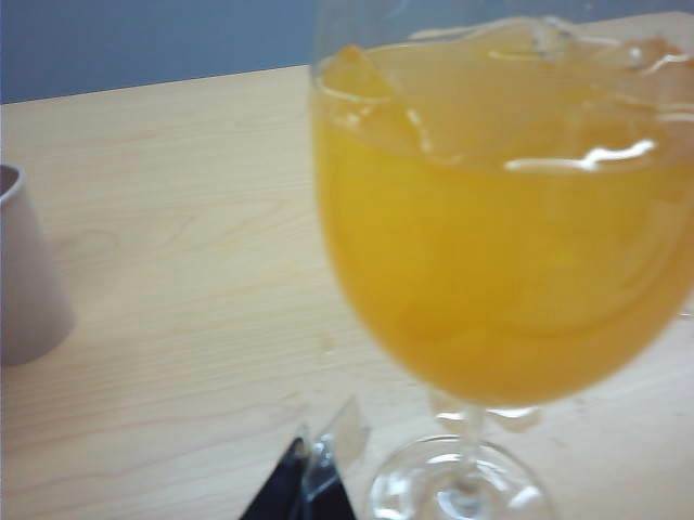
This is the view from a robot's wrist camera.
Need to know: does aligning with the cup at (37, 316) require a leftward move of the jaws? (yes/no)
Yes
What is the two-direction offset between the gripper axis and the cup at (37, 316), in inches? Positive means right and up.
-6.5, -3.0
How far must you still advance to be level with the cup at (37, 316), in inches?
6.1
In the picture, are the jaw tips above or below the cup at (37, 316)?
Below
